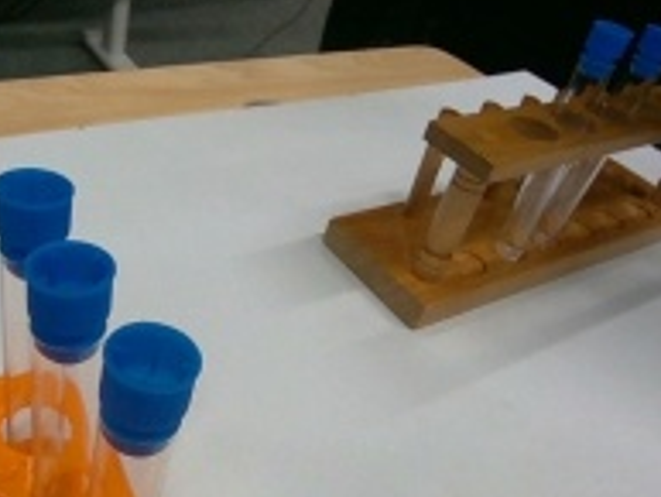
Pick the farther one: the spot at <529, 197> or the spot at <42, 203>. Answer in a sentence.
I think the spot at <529, 197>.
checking depth order, the spot at <299, 334> or the spot at <244, 179> nearer the camera? Answer in a sentence.
The spot at <299, 334> is closer.
Checking: how far is the spot at <251, 169> from my camera right now? Tell me briefly.
Approximately 40.6 cm.
how far is it the spot at <299, 334> to the spot at <364, 214>
Tell me briefly.
Approximately 8.6 cm.
Give an estimate of the distance between the spot at <251, 169> and the spot at <244, 179>. Tell me briefly.
Estimated: 1.3 cm.
please estimate depth for the spot at <166, 138>
Tell me briefly.
Approximately 40.8 cm.
